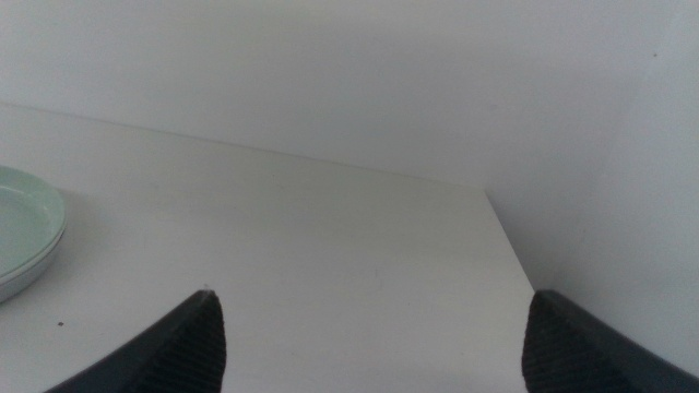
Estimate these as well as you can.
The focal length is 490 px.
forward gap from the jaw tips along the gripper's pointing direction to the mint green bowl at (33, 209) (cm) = 28.3
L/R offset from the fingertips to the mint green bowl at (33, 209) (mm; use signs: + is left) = 272
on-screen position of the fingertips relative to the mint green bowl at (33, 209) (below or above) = below
